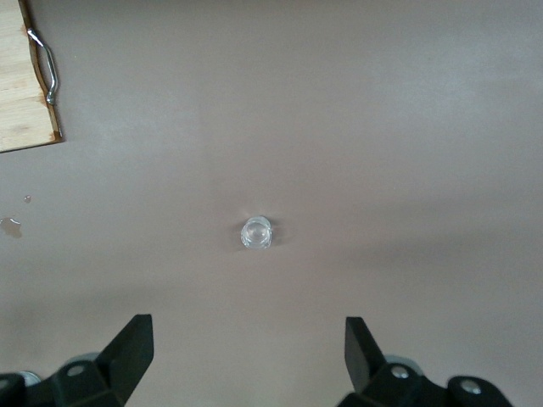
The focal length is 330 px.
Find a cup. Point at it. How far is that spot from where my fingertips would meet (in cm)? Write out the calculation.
Where the fingertips would meet: at (251, 324), depth ≈ 16.4 cm
Cup: at (257, 233), depth ≈ 56.0 cm
Forward = object depth − fingertip depth = 56.0 − 16.4 = 39.6 cm
Right of the fingertips ≈ -1.7 cm
Down from the fingertips ≈ -1.1 cm
Straight-line distance = √(forward² + right² + down²) = √(39.6² + (-1.7)² + (-1.1)²) = 39.7 cm
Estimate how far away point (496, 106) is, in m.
0.538
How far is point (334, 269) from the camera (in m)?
0.588
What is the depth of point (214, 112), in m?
0.544
